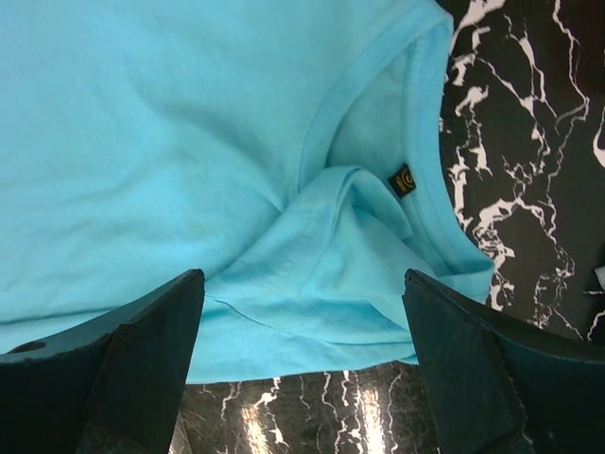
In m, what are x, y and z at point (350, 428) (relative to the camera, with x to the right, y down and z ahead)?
(0.037, 0.165, 0.307)

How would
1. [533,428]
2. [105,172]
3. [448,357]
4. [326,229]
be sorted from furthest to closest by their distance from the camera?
[105,172]
[326,229]
[448,357]
[533,428]

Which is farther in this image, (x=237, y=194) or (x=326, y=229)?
(x=237, y=194)

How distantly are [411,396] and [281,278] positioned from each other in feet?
0.495

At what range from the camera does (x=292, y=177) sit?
246 mm

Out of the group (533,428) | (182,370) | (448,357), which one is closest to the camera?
(533,428)

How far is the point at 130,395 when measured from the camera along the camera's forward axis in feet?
0.289

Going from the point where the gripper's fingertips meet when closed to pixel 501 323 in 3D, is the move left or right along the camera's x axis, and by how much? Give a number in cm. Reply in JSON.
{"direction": "right", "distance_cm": 5.0}

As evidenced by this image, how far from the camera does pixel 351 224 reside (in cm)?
22.6

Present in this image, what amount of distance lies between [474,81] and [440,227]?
94mm

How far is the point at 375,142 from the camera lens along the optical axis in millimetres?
240

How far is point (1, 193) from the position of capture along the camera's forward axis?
0.255 meters

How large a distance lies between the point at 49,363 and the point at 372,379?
0.268 metres

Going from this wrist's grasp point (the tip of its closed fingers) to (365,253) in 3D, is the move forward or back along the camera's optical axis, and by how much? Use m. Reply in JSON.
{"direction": "forward", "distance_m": 0.074}

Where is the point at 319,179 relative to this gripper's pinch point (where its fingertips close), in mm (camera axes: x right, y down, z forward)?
(10, -52, 82)

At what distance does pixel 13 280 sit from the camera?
0.274 meters

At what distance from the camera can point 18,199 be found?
0.256 metres

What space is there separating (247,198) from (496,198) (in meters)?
0.169

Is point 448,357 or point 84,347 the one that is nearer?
point 84,347

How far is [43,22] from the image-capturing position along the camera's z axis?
0.225 metres

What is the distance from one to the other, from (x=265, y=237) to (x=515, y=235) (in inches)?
6.80

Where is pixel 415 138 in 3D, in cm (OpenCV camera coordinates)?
(7.0, -5.9, 23.7)

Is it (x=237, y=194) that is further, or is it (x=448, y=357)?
(x=237, y=194)

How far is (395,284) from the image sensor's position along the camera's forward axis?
8.97 inches

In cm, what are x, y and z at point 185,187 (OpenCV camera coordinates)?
(-8.1, -2.9, 24.9)

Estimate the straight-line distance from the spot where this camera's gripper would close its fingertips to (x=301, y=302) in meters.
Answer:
0.111

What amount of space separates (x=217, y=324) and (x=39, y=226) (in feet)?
0.475
